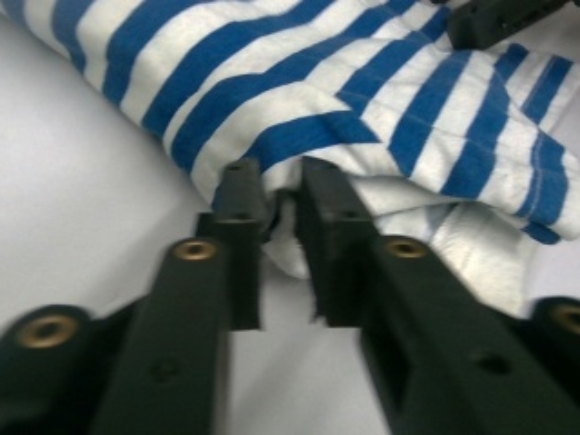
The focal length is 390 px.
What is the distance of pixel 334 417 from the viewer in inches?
4.33

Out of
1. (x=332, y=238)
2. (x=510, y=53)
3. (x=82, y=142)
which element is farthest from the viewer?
(x=510, y=53)

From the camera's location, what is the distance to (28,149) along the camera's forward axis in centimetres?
11.4

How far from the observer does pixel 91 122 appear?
0.122 metres

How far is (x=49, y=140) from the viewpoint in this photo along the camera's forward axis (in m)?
0.116

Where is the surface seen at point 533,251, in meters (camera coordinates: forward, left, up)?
(0.146, -0.086, -0.012)

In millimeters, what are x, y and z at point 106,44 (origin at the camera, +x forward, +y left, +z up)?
(106, 52, 49)

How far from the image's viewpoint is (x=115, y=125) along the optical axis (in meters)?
0.124

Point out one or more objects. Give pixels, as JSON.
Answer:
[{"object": "striped cloth", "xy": [343, 100]}]

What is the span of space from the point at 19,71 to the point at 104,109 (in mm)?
31

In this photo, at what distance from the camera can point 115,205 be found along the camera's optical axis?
4.49 inches

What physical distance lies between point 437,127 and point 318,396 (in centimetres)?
8.0

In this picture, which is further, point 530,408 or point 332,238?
point 332,238

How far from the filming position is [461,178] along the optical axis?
10.2 centimetres

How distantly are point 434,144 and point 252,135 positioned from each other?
46mm

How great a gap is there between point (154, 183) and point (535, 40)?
19.3 cm

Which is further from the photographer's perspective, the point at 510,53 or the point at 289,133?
the point at 510,53

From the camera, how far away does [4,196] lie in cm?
10.8
